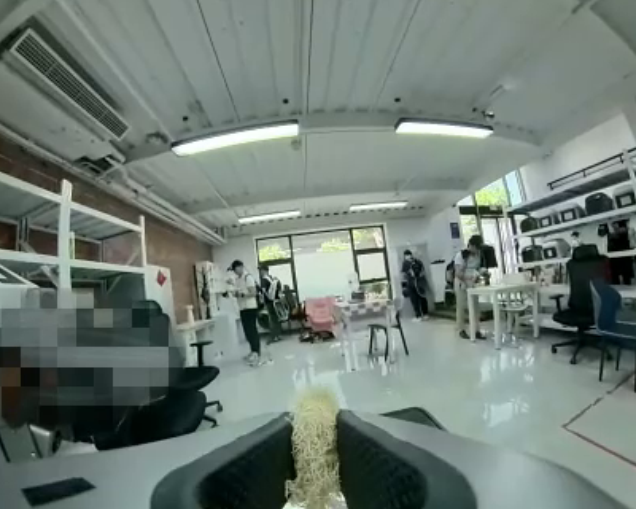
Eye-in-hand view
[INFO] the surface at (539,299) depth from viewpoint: 112.2 in
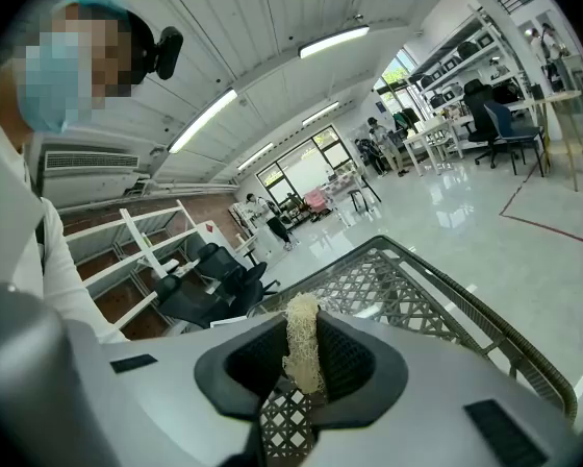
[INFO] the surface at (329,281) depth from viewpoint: 19.6 in
